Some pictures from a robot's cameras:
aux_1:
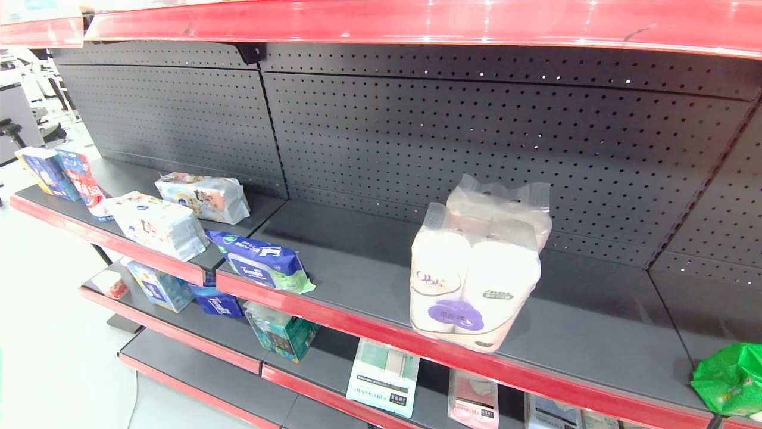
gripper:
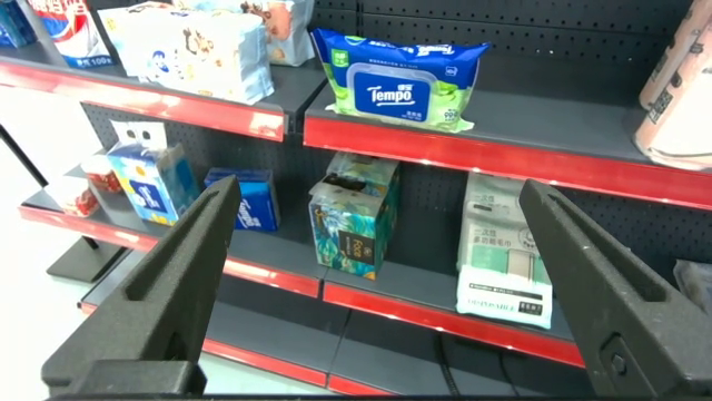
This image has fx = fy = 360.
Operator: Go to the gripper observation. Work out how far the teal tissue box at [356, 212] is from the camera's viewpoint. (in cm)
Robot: about 65.8 cm
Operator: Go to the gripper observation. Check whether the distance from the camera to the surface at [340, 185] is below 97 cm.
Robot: yes
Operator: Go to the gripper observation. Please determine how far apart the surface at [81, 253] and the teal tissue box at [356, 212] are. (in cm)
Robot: about 123.8 cm
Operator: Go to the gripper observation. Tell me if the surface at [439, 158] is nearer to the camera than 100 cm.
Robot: yes
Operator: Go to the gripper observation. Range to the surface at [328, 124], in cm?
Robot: about 50.3 cm
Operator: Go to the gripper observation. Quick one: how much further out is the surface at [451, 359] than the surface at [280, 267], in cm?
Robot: about 21.8 cm
